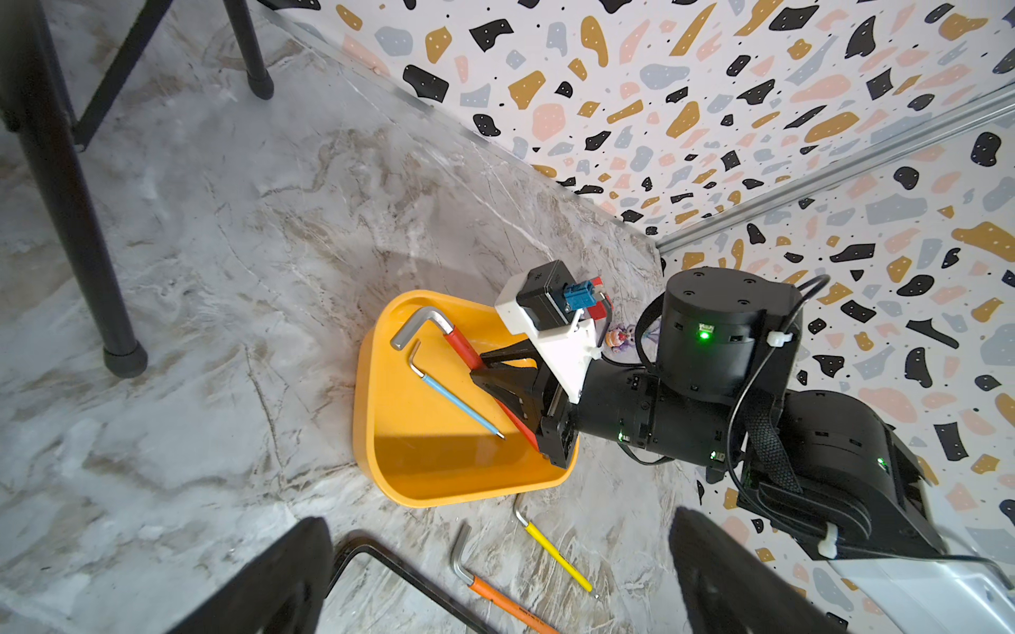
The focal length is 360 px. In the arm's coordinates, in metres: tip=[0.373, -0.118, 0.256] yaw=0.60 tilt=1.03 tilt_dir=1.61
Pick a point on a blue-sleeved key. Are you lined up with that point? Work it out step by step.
Blue-sleeved key: pixel (454, 398)
Going straight down, the gripper lands at: (288, 490)
Offset right in the picture: about 0.137 m
Offset up in the picture: about 0.076 m
Picture right, in the arm's axes = (cos(yaw), sin(yaw)) = (cos(0.60), sin(0.60)) = (0.825, 0.565)
Picture up, in the arm's axes = (-sin(yaw), cos(yaw)) = (-0.565, 0.825)
Move = offset right * picture right + offset up * picture up = 0.137 * (0.825, 0.565) + 0.076 * (-0.565, 0.825) = (0.070, 0.140) m
Goal = tip + move = (0.373, -0.118) + (0.070, 0.140) = (0.443, 0.022) m
Distance to move = sqrt(0.070^2 + 0.140^2) = 0.157 m
Lined up (within 0.02 m)? 0.157 >= 0.02, so no
